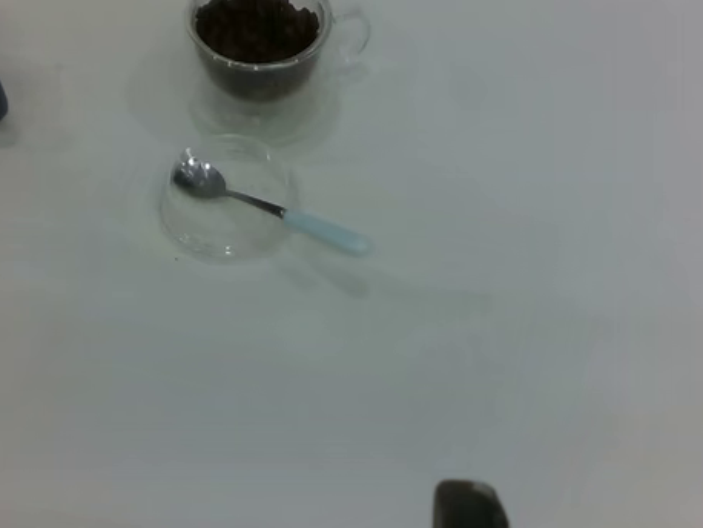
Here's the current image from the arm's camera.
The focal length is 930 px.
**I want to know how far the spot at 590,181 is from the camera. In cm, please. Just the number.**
59

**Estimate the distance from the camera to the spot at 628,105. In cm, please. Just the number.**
63

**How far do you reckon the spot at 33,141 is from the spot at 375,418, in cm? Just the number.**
27

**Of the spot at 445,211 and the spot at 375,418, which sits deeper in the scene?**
spot at 445,211

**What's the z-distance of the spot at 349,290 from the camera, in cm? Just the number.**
53

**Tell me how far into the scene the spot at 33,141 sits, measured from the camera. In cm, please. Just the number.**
57

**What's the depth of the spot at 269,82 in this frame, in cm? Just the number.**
56

